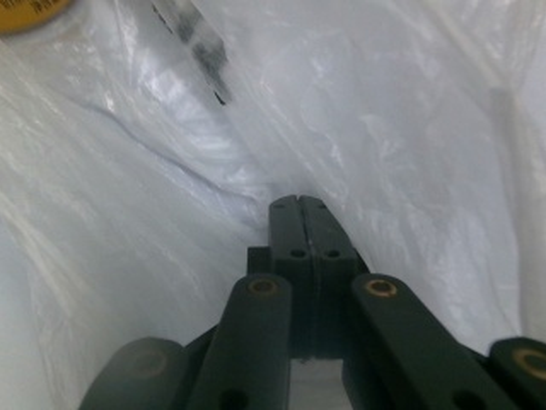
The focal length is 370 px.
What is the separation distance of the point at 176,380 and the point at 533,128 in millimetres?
129

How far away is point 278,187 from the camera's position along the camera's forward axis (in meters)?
0.123

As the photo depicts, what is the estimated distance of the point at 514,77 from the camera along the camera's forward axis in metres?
0.126

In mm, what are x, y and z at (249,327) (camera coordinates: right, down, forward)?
(-4, 20, 62)

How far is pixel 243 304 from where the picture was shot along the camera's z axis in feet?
0.221

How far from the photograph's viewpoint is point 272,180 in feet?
0.402

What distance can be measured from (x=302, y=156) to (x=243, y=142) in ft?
0.066

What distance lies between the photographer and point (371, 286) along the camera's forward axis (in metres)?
0.074

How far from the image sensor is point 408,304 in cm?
6.8

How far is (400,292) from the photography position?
0.234 ft

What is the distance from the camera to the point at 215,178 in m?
0.119

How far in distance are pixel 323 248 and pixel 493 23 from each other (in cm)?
10.2

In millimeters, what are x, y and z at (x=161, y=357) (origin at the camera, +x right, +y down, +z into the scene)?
(-17, 24, 57)

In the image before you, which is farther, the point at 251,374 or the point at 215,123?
the point at 215,123

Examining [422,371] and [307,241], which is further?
[307,241]

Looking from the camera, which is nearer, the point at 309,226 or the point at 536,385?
the point at 536,385

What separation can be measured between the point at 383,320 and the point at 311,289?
20 mm
